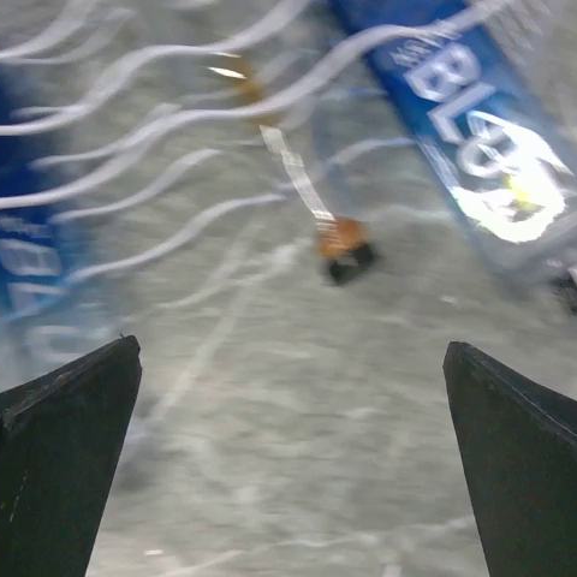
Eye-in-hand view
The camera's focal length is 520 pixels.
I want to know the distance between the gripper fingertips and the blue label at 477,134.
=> 17 centimetres.
